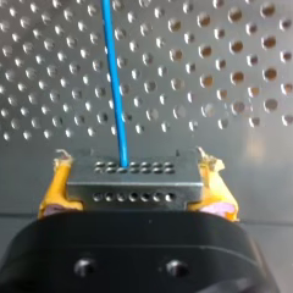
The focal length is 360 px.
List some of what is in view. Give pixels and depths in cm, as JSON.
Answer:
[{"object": "grey connector", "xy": [131, 183], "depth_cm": 11.5}]

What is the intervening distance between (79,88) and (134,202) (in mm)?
181

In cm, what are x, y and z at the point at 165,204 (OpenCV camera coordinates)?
(0.6, 1.9, 11.9)

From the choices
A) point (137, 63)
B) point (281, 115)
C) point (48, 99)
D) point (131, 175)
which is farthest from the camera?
point (48, 99)

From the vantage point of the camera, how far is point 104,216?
8.5cm

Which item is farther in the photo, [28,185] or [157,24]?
[28,185]

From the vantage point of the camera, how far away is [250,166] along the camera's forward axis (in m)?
0.249

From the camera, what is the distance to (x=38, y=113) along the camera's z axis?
11.65 inches

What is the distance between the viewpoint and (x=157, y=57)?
0.856 ft

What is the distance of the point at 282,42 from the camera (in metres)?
0.235

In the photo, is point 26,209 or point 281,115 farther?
point 26,209

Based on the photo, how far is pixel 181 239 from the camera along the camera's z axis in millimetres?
79

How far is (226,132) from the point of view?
0.252m

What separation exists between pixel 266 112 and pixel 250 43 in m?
0.046

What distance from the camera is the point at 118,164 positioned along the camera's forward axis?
0.125 m

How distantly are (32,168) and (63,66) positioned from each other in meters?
0.089

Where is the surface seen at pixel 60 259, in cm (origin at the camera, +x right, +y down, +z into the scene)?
(-1.7, 2.3, 7.4)

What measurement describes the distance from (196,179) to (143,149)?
0.155 m
